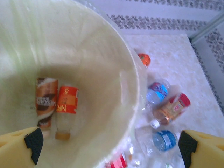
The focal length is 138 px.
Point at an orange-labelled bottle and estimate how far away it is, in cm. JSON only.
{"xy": [66, 101], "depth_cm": 38.6}
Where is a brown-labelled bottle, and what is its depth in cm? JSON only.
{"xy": [46, 99], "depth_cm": 36.7}
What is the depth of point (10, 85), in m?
0.32
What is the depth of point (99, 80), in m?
0.33
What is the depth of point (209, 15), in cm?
64.3
